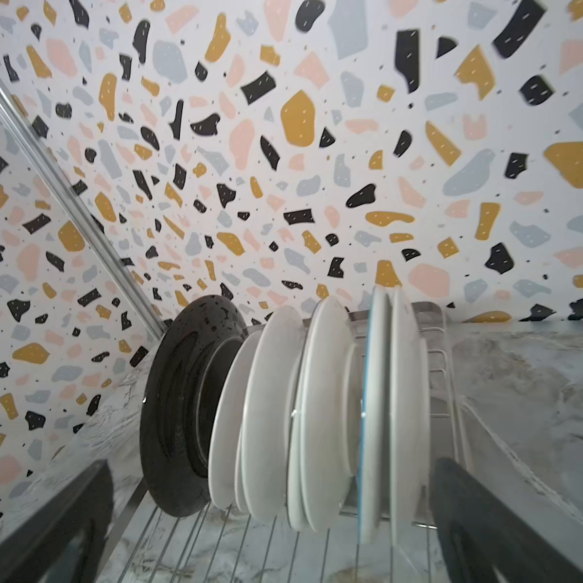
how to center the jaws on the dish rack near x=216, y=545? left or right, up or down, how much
left: 2.4 inches, then down: 12.9 inches
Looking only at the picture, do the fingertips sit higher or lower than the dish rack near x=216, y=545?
higher
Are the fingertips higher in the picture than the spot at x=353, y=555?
yes
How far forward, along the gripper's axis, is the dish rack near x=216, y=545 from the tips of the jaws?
5.9 inches
